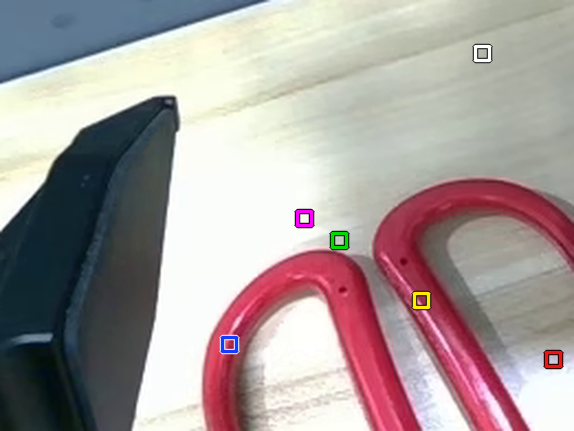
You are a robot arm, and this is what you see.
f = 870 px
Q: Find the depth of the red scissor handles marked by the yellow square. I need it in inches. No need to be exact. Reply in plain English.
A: The z-distance from the camera to the red scissor handles marked by the yellow square is 8 in.
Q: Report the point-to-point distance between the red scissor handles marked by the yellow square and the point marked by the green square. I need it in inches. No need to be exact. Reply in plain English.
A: Going straight from the red scissor handles marked by the yellow square to the point marked by the green square covers 1 in.
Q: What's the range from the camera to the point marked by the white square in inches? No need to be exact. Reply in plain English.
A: The camera sees the point marked by the white square at a depth of 9 in.
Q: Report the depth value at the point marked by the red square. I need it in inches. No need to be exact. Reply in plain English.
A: The range from the camera to the point marked by the red square is 7 in.
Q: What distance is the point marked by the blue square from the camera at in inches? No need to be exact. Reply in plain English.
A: The distance between the lens and the point marked by the blue square is 8 in.
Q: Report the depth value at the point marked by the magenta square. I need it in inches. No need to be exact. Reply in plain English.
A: Measured from the camera, the point marked by the magenta square is 8 in away.
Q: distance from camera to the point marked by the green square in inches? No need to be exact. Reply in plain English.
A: The point marked by the green square lies at roughly 8 in from the camera.
